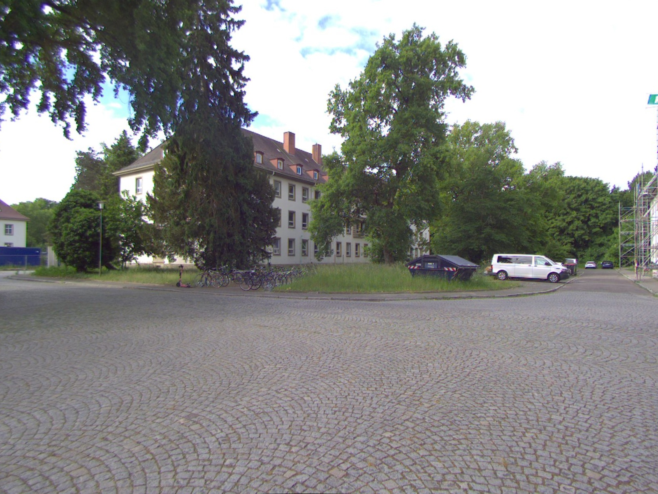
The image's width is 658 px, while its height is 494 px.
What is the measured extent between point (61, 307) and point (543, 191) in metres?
60.9

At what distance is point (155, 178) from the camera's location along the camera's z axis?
31.0 metres

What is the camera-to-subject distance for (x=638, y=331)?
27.3ft

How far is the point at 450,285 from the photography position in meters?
19.6

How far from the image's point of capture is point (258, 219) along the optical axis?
37.2 m

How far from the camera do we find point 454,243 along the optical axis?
49.1 metres

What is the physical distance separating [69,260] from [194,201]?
1240cm

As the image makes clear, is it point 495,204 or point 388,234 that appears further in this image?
point 495,204

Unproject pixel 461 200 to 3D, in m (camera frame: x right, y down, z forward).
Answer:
(15.16, -5.12, 47.53)

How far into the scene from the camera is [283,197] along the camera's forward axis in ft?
171

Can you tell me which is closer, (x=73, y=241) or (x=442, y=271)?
(x=442, y=271)

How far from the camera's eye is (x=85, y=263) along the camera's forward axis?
1214 inches

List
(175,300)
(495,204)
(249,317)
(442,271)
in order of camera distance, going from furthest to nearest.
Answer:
(495,204)
(442,271)
(175,300)
(249,317)

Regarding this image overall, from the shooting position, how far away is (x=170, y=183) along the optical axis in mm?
28757

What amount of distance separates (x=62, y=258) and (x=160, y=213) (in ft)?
33.6

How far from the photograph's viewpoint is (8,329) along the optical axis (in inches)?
314

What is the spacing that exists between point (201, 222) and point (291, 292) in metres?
12.9

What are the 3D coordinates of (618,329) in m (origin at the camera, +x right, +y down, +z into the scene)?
(5.86, 1.60, 8.52)

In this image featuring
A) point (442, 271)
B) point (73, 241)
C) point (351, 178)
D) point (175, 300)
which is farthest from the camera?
point (351, 178)

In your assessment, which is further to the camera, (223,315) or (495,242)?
(495,242)

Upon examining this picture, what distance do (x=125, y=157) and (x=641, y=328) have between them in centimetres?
5755

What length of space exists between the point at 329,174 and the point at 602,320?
109 feet

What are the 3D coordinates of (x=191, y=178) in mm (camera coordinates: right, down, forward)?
(-9255, -4444, 26915)
